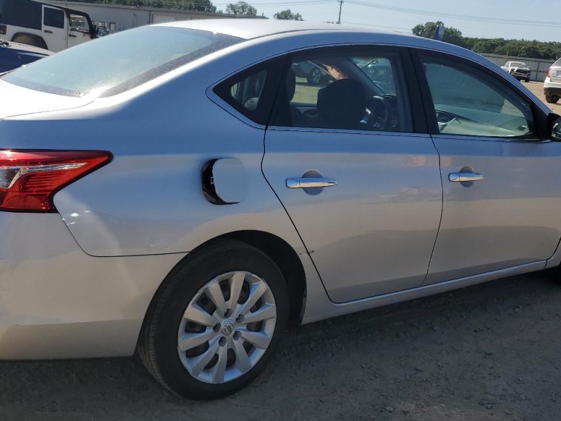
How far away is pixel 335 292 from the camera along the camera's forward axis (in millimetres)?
3373

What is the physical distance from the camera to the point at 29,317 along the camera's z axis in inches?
97.2

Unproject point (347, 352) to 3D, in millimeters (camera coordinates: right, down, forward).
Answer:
(356, 760, 3668)

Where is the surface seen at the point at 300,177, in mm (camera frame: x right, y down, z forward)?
(90, -146, 3029)

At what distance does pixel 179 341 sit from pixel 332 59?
5.14 ft

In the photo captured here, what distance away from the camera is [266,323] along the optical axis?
309 cm

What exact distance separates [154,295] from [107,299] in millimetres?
206

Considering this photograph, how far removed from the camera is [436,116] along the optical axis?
372 centimetres

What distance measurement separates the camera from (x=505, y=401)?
3.34 m

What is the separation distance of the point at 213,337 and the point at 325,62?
144cm

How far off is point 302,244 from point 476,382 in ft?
4.00

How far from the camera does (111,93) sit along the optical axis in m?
2.79

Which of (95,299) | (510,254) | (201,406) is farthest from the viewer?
(510,254)

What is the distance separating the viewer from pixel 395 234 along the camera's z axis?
3454 millimetres

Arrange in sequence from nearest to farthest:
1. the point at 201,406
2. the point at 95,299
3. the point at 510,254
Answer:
the point at 95,299 < the point at 201,406 < the point at 510,254

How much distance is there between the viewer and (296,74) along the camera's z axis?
3.19 m

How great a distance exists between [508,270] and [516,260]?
0.25 ft

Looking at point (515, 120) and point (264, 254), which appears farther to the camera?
point (515, 120)

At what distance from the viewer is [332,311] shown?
3.43 meters

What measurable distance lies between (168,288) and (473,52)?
2.49 metres

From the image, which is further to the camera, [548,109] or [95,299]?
[548,109]

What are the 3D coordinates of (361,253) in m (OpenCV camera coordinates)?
(0.40, 0.21, 3.36)

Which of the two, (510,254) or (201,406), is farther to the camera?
(510,254)
